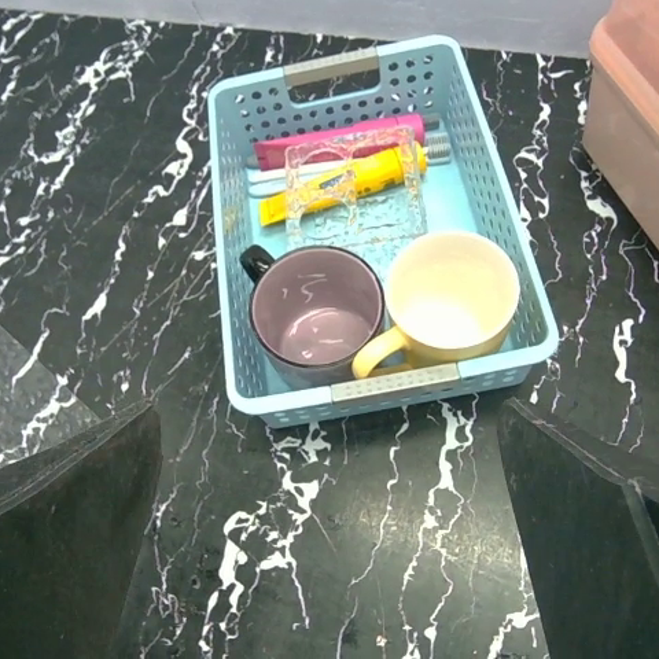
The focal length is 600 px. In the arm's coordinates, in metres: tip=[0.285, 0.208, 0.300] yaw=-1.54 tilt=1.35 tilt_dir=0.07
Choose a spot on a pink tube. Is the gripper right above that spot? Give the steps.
Pink tube: at (271, 150)
Spot straight below the gripper: (388, 552)
Offset right in the picture ≈ -0.083 m
Offset up in the picture ≈ 0.326 m
Picture right, in the arm's axes = (cos(yaw), sin(yaw)) = (cos(-1.54), sin(-1.54)) = (0.031, -1.000)
Picture up, in the arm's axes = (-sin(yaw), cos(yaw)) = (1.000, 0.031)
Move = offset right × picture right + offset up × picture up = -0.083 × (0.031, -1.000) + 0.326 × (1.000, 0.031) = (0.323, 0.093) m
Goal = tip + move = (0.285, 0.208) + (0.323, 0.093) = (0.608, 0.301) m
Distance to move = √(0.323² + 0.093²) = 0.336 m
Lined up (within 0.02 m)? 0.336 ≥ 0.02, so no
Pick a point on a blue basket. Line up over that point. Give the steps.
Blue basket: at (424, 78)
Spot straight below the gripper: (388, 552)
Offset right in the picture ≈ 0.053 m
Offset up in the picture ≈ 0.378 m
Picture right, in the arm's axes = (cos(yaw), sin(yaw)) = (cos(-1.54), sin(-1.54)) = (0.031, -1.000)
Picture up, in the arm's axes = (-sin(yaw), cos(yaw)) = (1.000, 0.031)
Move = offset right × picture right + offset up × picture up = 0.053 × (0.031, -1.000) + 0.378 × (1.000, 0.031) = (0.380, -0.041) m
Goal = tip + move = (0.285, 0.208) + (0.380, -0.041) = (0.665, 0.167) m
Distance to move = √(0.380² + (-0.041)²) = 0.382 m
Lined up before moving (within 0.02 m)? 0.382 ≥ 0.02, so no
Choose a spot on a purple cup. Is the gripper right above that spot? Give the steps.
Purple cup: at (315, 302)
Spot straight below the gripper: (388, 552)
Offset right in the picture ≈ -0.046 m
Offset up in the picture ≈ 0.176 m
Picture right, in the arm's axes = (cos(yaw), sin(yaw)) = (cos(-1.54), sin(-1.54)) = (0.031, -1.000)
Picture up, in the arm's axes = (-sin(yaw), cos(yaw)) = (1.000, 0.031)
Move = offset right × picture right + offset up × picture up = -0.046 × (0.031, -1.000) + 0.176 × (1.000, 0.031) = (0.175, 0.051) m
Goal = tip + move = (0.285, 0.208) + (0.175, 0.051) = (0.460, 0.259) m
Distance to move = √(0.175² + 0.051²) = 0.182 m
Lined up (within 0.02 m)? 0.182 ≥ 0.02, so no
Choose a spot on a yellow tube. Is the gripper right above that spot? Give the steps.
Yellow tube: at (375, 170)
Spot straight below the gripper: (388, 552)
Offset right in the picture ≈ 0.005 m, ignoring height (the point only appears left of the landing spot because of the viewpoint)
Offset up in the picture ≈ 0.298 m
Picture right, in the arm's axes = (cos(yaw), sin(yaw)) = (cos(-1.54), sin(-1.54)) = (0.031, -1.000)
Picture up, in the arm's axes = (-sin(yaw), cos(yaw)) = (1.000, 0.031)
Move = offset right × picture right + offset up × picture up = 0.005 × (0.031, -1.000) + 0.298 × (1.000, 0.031) = (0.298, 0.004) m
Goal = tip + move = (0.285, 0.208) + (0.298, 0.004) = (0.583, 0.212) m
Distance to move = √(0.298² + 0.004²) = 0.298 m
Lined up (within 0.02 m)? 0.298 ≥ 0.02, so no
